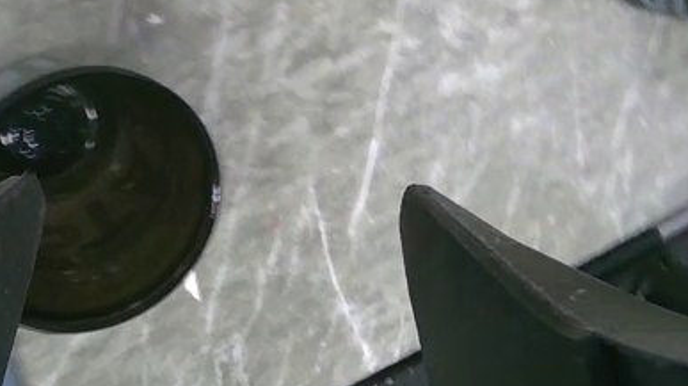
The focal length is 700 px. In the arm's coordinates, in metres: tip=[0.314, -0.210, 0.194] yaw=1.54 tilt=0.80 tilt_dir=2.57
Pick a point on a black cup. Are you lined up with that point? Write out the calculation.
Black cup: at (120, 153)
Spot straight below the gripper: (47, 73)
Offset right in the picture ≈ 0.025 m
Offset up in the picture ≈ -0.035 m
Picture right, in the arm's axes = (cos(yaw), sin(yaw)) = (cos(1.54), sin(1.54)) = (0.031, 1.000)
Picture up, in the arm's axes = (-sin(yaw), cos(yaw)) = (-1.000, 0.031)
Move = offset right · picture right + offset up · picture up = 0.025 · (0.031, 1.000) + (-0.035) · (-1.000, 0.031) = (0.036, 0.024) m
New position = tip + move = (0.314, -0.210) + (0.036, 0.024) = (0.350, -0.186) m
Distance to move = √(0.036² + 0.024²) = 0.043 m
Lined up (within 0.02 m)? 0.043 ≥ 0.02, so no
